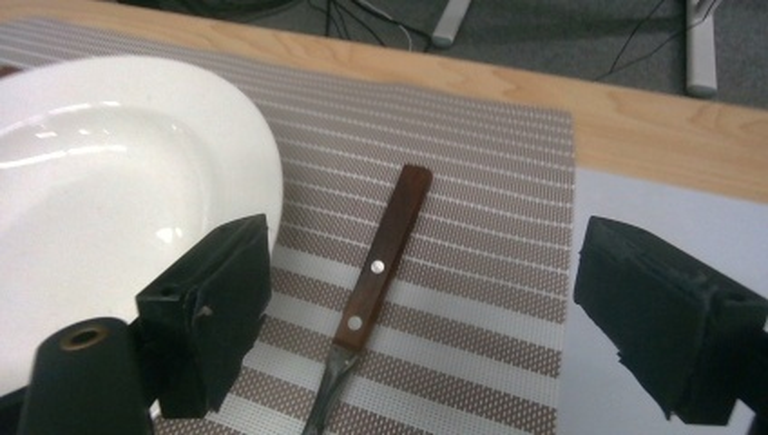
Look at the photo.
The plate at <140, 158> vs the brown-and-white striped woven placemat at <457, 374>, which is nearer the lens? The brown-and-white striped woven placemat, I think.
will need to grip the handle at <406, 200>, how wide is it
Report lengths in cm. Maybe 1.3 centimetres.
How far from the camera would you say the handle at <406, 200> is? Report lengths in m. Close to 0.196 metres.
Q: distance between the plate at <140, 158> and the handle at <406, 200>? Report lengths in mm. roughly 144 millimetres
